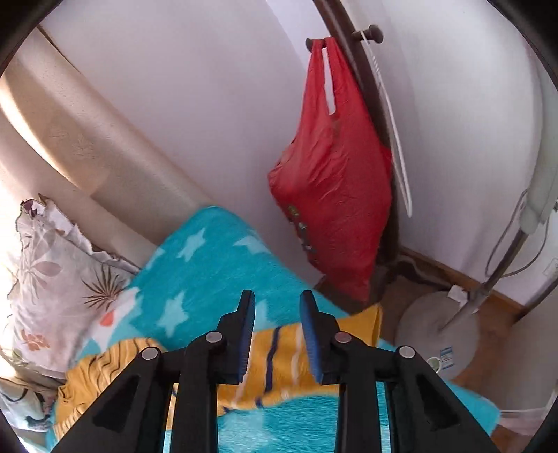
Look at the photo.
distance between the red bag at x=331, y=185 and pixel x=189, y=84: 0.34 metres
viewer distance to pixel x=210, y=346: 0.07 metres
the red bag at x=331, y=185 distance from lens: 0.34 metres
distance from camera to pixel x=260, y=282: 0.21 metres
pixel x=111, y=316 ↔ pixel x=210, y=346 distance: 0.35 metres
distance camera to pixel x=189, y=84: 0.31 metres
